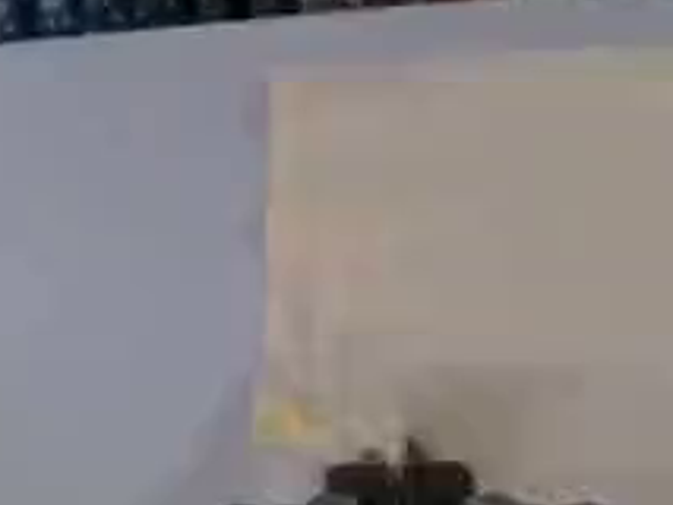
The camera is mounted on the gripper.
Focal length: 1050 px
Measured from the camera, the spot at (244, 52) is 25 in away.
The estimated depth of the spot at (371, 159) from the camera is 20 in.
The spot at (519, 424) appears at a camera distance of 14 in.
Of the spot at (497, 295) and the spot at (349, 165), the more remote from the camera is the spot at (349, 165).
